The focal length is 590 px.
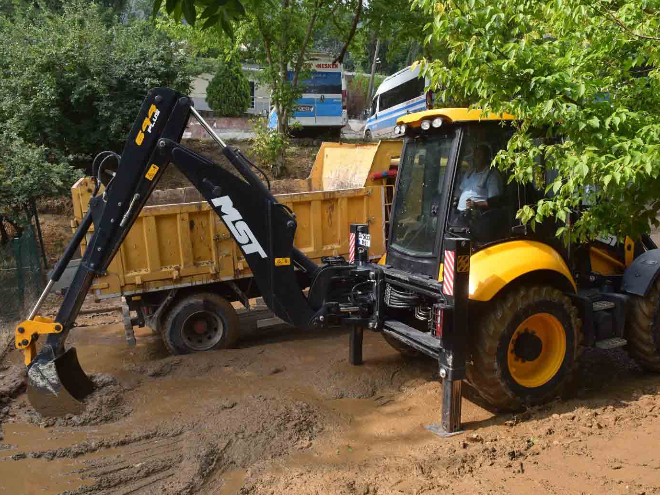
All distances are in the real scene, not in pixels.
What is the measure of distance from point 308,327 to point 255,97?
2216cm

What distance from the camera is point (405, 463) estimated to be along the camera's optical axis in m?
4.19

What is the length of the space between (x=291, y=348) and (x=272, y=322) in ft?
1.48

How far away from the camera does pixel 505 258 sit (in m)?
4.76

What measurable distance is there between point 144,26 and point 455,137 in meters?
15.4

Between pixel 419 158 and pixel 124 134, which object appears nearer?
pixel 419 158

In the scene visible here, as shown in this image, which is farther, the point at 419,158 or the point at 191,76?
the point at 191,76

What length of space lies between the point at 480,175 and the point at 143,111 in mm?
2902

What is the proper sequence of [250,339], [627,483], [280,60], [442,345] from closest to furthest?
1. [627,483]
2. [442,345]
3. [250,339]
4. [280,60]

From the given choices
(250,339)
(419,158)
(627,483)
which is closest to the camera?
(627,483)

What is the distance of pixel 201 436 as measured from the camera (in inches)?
183

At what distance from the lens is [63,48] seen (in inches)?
534

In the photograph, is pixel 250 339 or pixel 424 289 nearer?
pixel 424 289

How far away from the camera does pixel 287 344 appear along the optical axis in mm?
7027

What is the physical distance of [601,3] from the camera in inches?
146

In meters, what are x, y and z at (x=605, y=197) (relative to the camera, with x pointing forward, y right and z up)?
(3.82, 1.80, 0.33)

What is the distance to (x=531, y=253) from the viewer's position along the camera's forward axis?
483 centimetres

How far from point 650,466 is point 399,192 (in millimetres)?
2988

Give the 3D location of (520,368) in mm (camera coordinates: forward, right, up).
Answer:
(4981, 1626, -1030)

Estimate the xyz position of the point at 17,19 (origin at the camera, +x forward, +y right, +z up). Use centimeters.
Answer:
(1579, -838, 611)

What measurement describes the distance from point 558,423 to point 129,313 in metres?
4.66

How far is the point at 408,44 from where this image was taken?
16.5 m

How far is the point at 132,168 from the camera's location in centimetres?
502
